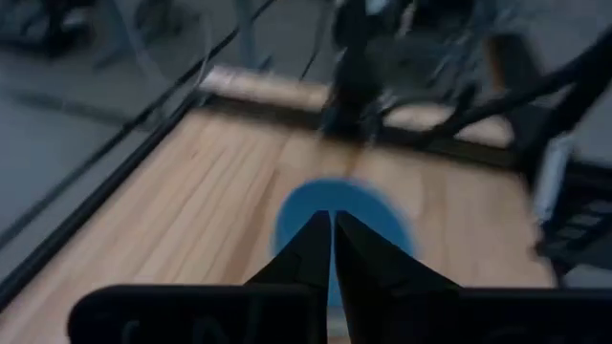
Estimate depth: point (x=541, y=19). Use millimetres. Roughly 2901 millimetres
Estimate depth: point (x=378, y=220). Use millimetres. Roughly 336 millimetres
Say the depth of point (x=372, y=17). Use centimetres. Roughly 52.1 centimetres
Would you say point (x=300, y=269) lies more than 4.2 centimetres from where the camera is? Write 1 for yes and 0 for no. 1
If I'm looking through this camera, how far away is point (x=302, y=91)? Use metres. Roughly 0.785 metres
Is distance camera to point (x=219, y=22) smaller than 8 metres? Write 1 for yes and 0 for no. 1
